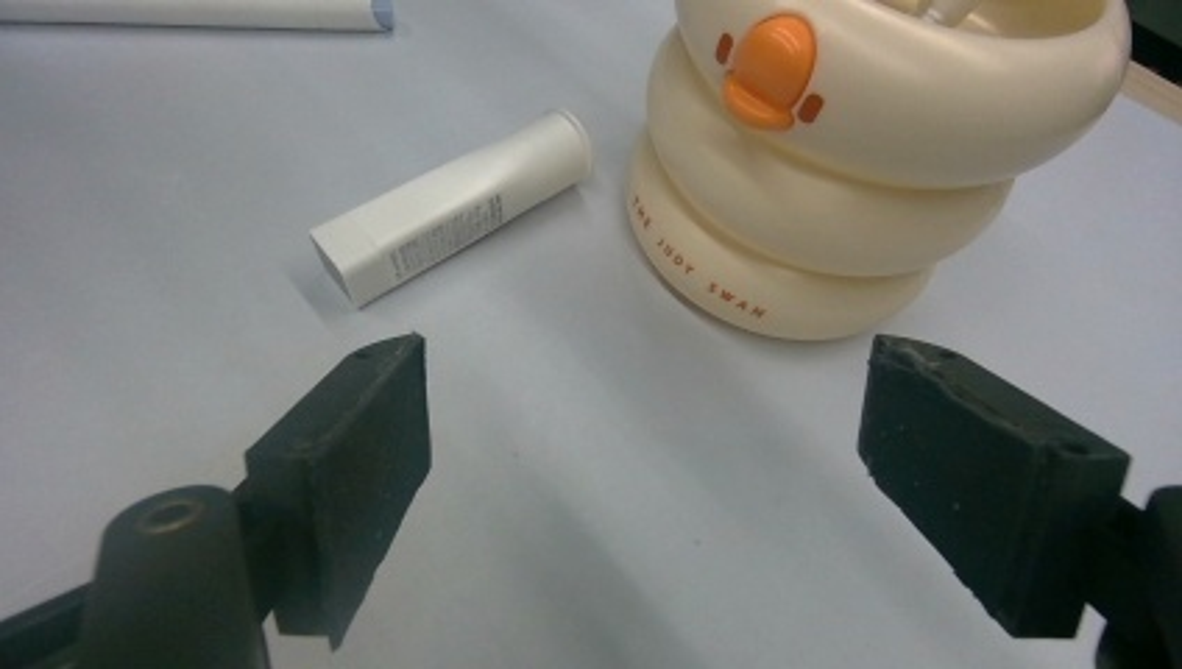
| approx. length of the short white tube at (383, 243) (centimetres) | 9 |
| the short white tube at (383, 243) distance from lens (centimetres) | 16 |
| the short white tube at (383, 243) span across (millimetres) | 24 |
